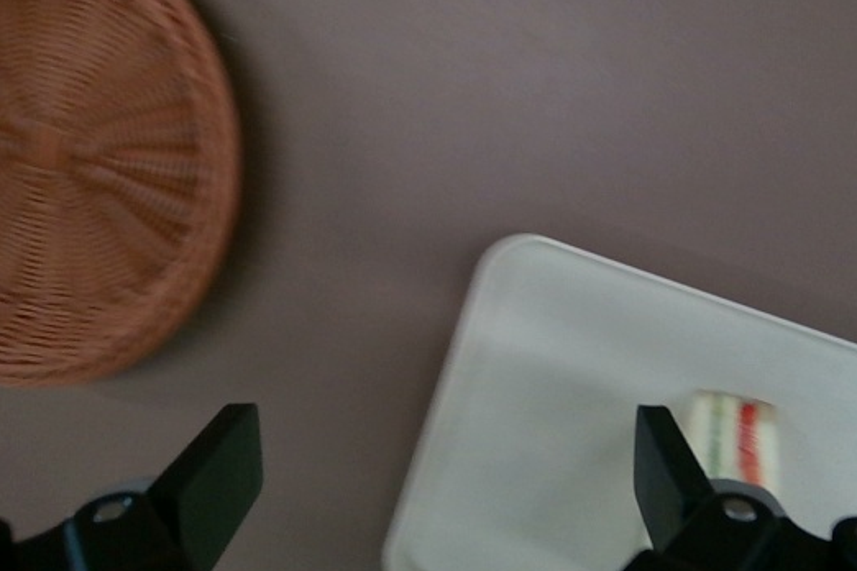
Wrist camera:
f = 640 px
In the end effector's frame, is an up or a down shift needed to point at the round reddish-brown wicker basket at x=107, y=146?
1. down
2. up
2
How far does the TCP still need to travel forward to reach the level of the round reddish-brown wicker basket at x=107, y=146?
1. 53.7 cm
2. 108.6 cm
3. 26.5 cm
3
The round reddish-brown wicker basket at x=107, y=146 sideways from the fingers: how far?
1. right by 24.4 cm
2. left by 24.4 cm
2
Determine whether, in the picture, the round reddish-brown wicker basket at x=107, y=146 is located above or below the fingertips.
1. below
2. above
2
